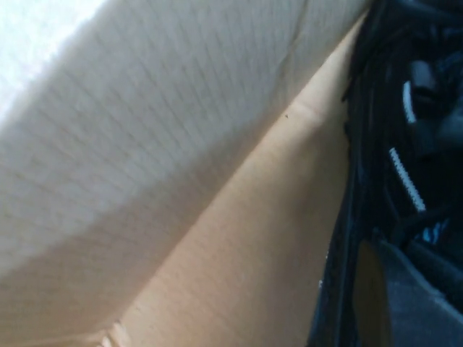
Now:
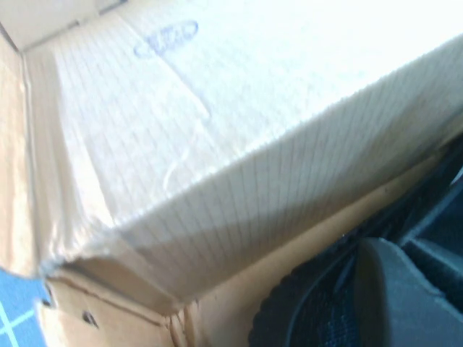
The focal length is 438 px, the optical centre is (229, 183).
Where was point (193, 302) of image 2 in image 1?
[115, 324]
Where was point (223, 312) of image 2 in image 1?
[148, 322]
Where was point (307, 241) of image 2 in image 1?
[219, 207]
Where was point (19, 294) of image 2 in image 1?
out of view
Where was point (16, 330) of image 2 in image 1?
out of view
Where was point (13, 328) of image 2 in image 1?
out of view
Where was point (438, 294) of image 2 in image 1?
on the gripper
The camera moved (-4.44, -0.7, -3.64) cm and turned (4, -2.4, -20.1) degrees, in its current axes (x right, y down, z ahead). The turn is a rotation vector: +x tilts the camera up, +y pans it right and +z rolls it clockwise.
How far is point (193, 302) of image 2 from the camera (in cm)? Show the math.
In image 1: (115, 324)
Lens distortion: small
With the camera's turn undone = (115, 324) rotated by (-4, 2.4, 20.1) degrees = (85, 310)
Disparity in x = 85 - 193 = -108 px
Pixels from centre = 85 - 229 = -144 px
Depth = (focal length × move right - pixels from centre × move ahead) / disparity = (438 × (-4.44) - (-144) × (-3.64)) / (-108) = (-1944.72 - 524.16) / (-108) = -2468.88 / (-108) = 22.9 cm
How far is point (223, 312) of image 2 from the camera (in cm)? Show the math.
In image 1: (148, 322)
Lens distortion: small
With the camera's turn undone = (148, 322) rotated by (-4, 2.4, 20.1) degrees = (116, 320)
Disparity in x = 116 - 223 = -107 px
Pixels from centre = 116 - 229 = -113 px
Depth = (focal length × move right - pixels from centre × move ahead) / disparity = (438 × (-4.44) - (-113) × (-3.64)) / (-107) = (-1944.72 - 411.32) / (-107) = -2356.04 / (-107) = 22.0 cm
